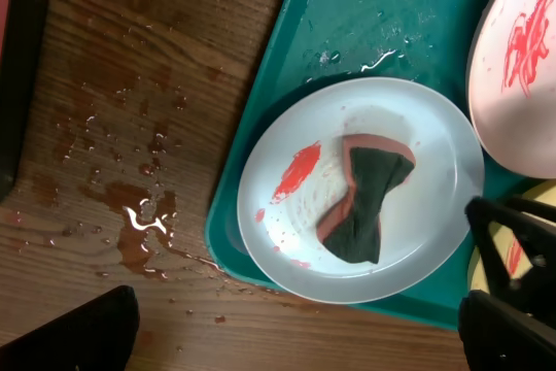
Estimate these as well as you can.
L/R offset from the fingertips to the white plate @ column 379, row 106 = right by 6 centimetres
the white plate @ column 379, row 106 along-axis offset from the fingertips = 17 centimetres
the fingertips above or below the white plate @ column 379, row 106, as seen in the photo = below
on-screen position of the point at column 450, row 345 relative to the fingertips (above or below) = below
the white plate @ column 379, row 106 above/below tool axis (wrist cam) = up by 2 centimetres
